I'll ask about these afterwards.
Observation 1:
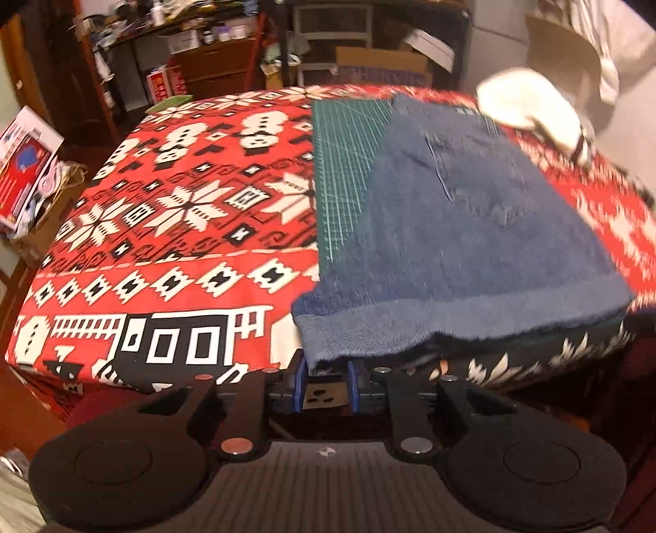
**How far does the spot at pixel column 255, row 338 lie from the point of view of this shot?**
0.20 m

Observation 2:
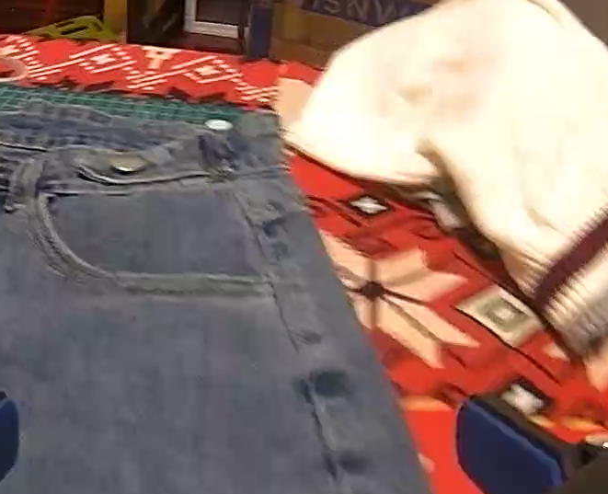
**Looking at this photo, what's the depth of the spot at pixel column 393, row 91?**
0.41 m

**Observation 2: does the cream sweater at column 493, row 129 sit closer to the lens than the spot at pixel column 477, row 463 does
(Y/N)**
N

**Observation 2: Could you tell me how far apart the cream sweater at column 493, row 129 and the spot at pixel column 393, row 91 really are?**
0.08 m

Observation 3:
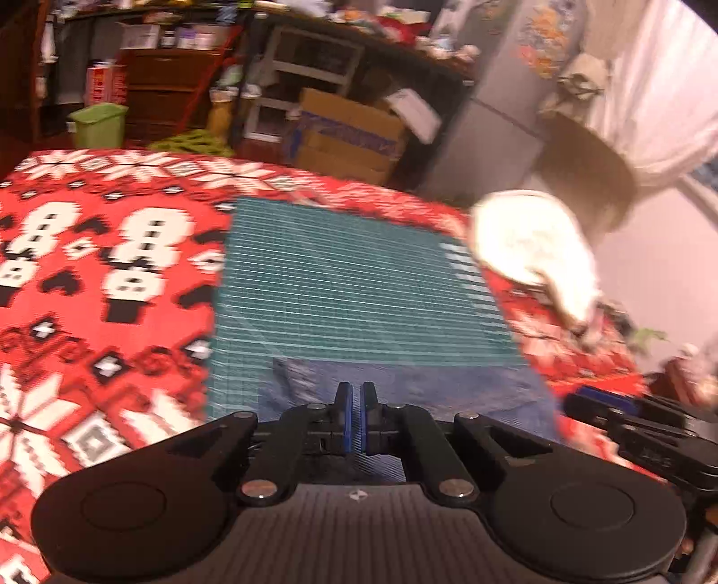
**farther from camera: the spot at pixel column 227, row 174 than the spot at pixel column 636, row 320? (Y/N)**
N

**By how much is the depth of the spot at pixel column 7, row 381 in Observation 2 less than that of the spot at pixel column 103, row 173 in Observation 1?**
0.13 m

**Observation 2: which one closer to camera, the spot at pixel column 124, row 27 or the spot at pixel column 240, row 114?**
the spot at pixel column 240, row 114

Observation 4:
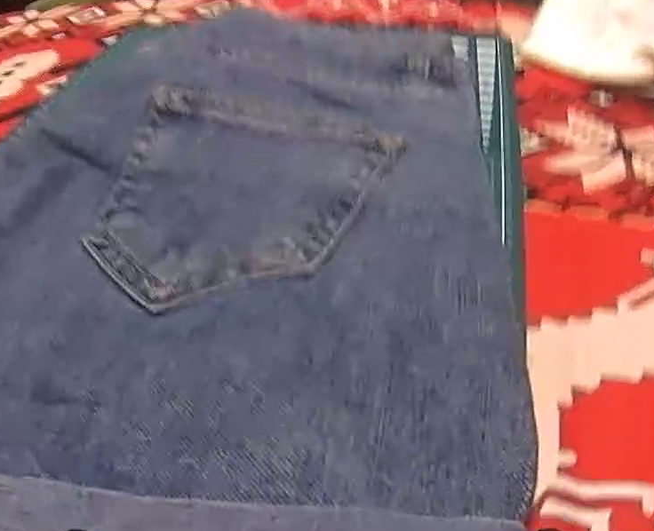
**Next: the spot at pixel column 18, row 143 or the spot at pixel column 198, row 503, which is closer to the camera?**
the spot at pixel column 198, row 503

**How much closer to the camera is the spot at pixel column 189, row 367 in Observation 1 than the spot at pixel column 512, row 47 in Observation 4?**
0.26 m

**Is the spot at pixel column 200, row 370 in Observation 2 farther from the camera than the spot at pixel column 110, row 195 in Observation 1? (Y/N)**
N

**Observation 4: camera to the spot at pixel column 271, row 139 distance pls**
0.29 m

